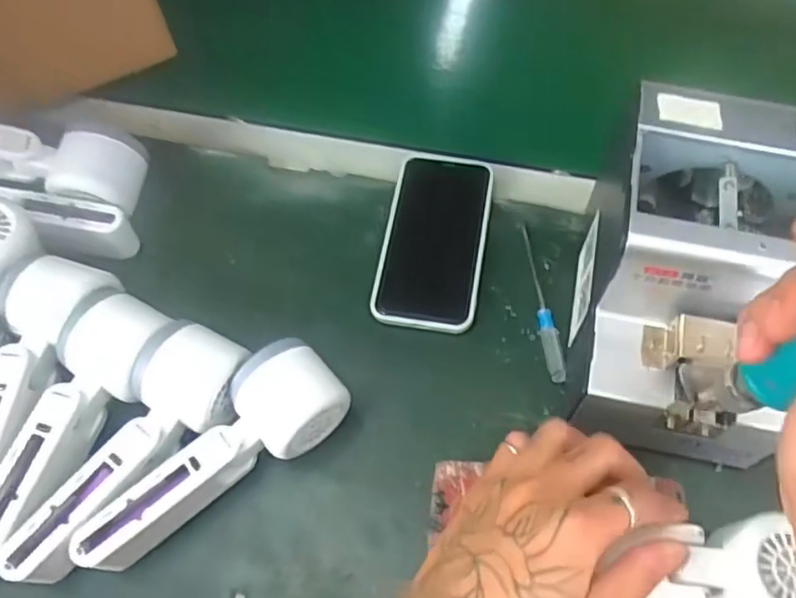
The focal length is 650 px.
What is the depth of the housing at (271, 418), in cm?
37.9
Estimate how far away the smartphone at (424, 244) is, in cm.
48.2
